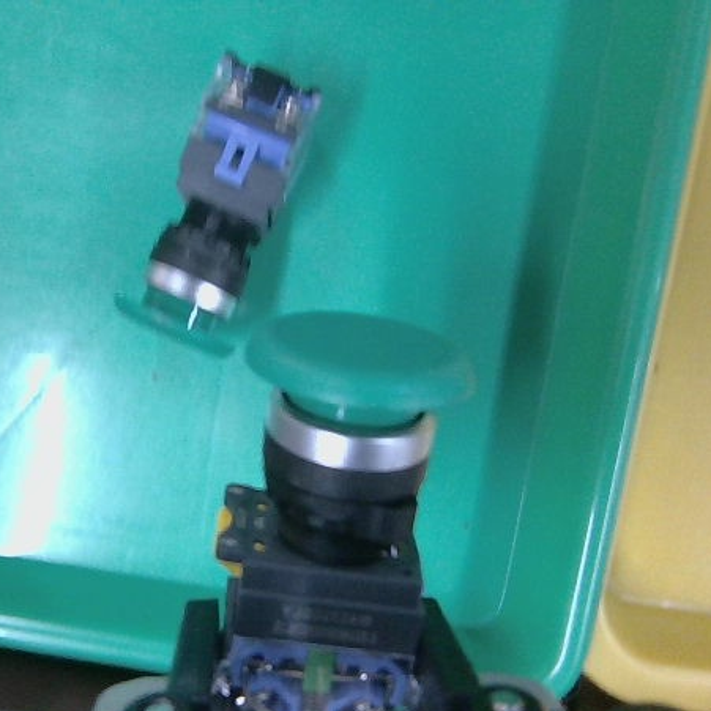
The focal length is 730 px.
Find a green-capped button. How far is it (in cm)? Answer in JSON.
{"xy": [355, 369], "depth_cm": 13.3}
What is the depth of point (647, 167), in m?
0.210
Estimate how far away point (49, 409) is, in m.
0.249
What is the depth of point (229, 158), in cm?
19.8
